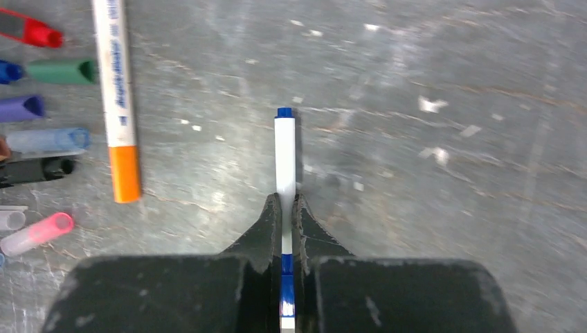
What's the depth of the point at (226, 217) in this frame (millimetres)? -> 164 mm.
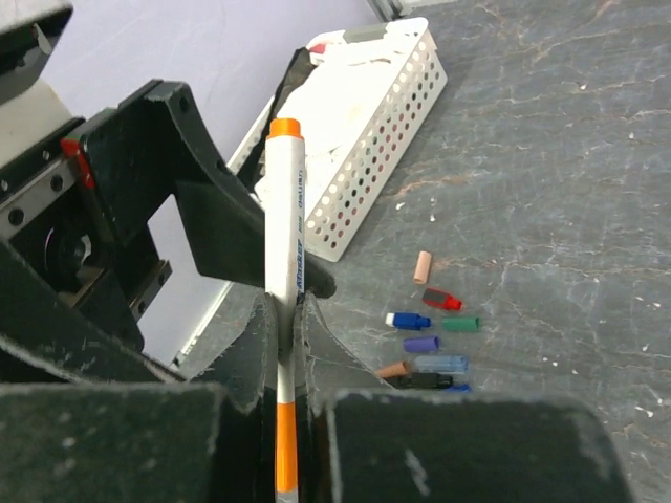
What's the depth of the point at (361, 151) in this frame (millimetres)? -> 491 mm.
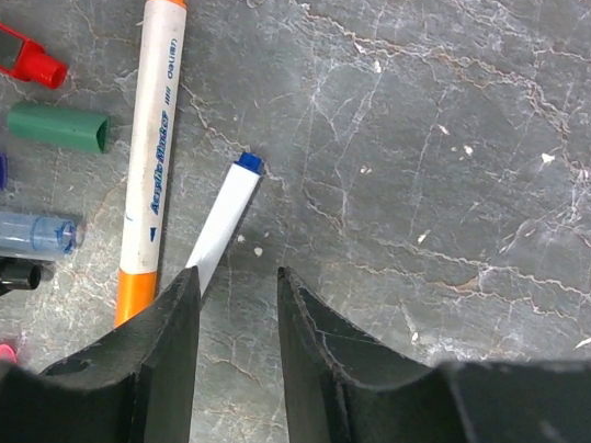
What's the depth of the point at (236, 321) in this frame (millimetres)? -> 165 mm.
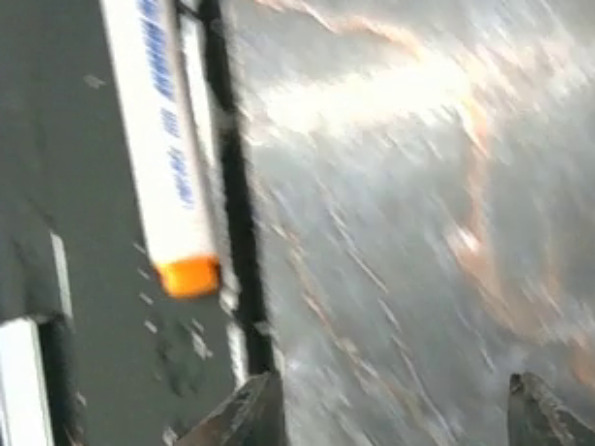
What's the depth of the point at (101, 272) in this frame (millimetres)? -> 189 mm.
